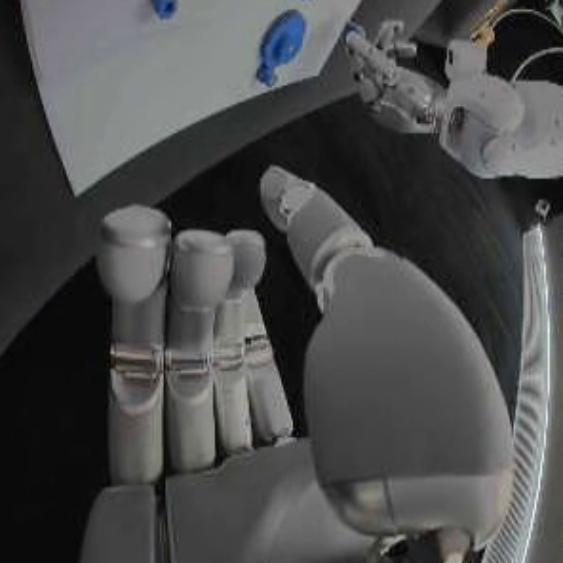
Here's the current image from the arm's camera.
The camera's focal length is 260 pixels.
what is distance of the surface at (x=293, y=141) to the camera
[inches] 33.4 in
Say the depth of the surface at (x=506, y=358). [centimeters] 107.8 cm
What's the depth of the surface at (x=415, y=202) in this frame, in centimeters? 105.9 cm
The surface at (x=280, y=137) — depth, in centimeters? 82.8 cm
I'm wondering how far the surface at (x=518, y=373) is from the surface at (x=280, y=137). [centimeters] 169.3 cm
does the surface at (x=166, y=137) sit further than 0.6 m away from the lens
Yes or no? no
